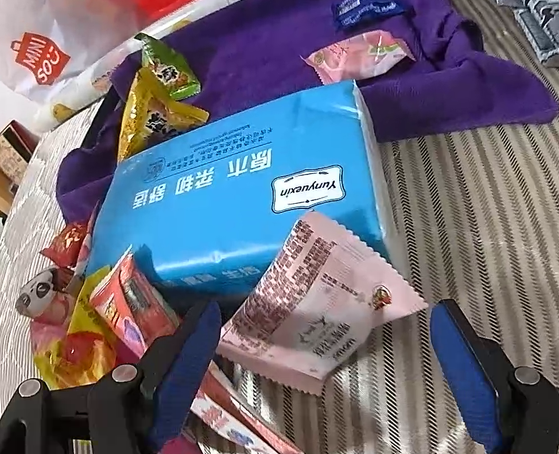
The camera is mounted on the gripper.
lens-to-surface at x=320, y=279 distance (mm) ... 113
lens-to-surface at x=492, y=313 distance (mm) ... 129
lens-to-surface at x=152, y=32 distance (mm) ... 348
lens-to-surface at x=121, y=327 distance (mm) ... 133
lens-to-surface at x=325, y=257 distance (mm) ... 111
